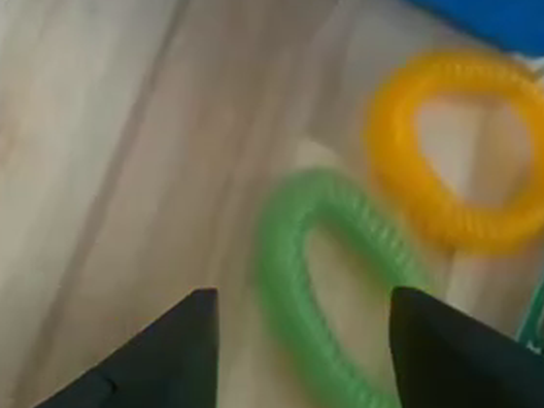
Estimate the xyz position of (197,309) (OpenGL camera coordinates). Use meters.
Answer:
(-0.011, -0.016, -0.095)

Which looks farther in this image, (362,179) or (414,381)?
(362,179)

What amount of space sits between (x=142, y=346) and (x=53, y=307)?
0.038 meters

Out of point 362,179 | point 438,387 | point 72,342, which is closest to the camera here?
point 438,387

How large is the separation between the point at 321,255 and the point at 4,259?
0.063 meters

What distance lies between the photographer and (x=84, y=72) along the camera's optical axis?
0.122m

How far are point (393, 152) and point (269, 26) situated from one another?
4.0cm

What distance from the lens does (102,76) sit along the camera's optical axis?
124 millimetres

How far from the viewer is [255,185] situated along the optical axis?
132mm

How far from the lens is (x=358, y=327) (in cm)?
13.4

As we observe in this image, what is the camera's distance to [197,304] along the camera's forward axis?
0.319 feet

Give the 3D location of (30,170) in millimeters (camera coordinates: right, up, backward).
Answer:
(-45, 6, -114)

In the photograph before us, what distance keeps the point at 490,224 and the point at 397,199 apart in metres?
0.024

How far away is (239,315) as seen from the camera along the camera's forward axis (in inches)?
4.88

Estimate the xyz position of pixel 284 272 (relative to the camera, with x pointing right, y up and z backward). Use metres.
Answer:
(0.002, -0.014, -0.128)

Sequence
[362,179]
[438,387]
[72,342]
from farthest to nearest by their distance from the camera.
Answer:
[362,179] → [72,342] → [438,387]

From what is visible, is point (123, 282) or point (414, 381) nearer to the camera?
point (414, 381)

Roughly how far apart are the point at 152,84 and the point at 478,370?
8.4 cm

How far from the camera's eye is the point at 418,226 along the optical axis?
14.6 cm

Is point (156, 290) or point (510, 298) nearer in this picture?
point (156, 290)

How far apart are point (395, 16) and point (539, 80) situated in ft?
0.146

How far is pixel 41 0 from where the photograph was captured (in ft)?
0.401

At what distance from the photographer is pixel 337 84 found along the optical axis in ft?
0.477
